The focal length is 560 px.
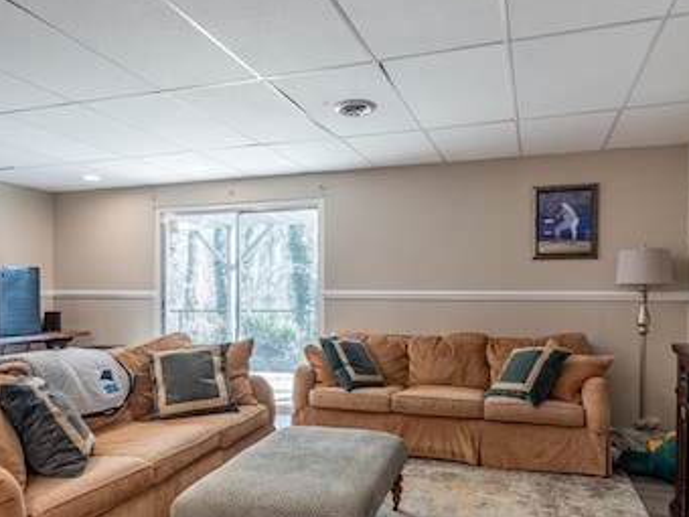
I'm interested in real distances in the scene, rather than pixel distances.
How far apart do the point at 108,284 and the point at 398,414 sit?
3690 millimetres

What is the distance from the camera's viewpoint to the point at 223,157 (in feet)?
15.7

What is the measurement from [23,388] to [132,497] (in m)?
0.66

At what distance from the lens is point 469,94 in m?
3.35

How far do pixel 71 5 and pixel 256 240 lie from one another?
3572 mm

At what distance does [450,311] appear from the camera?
16.5 feet

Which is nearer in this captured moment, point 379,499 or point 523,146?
point 379,499

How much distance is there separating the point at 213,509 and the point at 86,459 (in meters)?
0.64

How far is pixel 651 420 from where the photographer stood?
13.7 ft

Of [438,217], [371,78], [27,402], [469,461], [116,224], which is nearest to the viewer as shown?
[27,402]

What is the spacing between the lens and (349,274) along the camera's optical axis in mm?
5351

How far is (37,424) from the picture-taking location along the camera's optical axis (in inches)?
86.4

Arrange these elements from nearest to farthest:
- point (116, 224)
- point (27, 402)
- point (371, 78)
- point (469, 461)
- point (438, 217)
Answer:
point (27, 402) → point (371, 78) → point (469, 461) → point (438, 217) → point (116, 224)

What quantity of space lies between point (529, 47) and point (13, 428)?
2.79 metres

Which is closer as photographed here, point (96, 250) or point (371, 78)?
point (371, 78)

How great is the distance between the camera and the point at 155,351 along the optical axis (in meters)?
3.53

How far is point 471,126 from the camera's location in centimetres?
400

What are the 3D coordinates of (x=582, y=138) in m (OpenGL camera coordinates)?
(1.76, 0.87, -4.36)

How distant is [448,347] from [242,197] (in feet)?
8.41

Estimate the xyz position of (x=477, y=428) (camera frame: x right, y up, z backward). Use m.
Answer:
(0.94, -1.23, -3.96)

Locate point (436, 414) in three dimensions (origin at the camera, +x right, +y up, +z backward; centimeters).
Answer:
(66, -115, -404)

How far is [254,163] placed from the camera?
198 inches
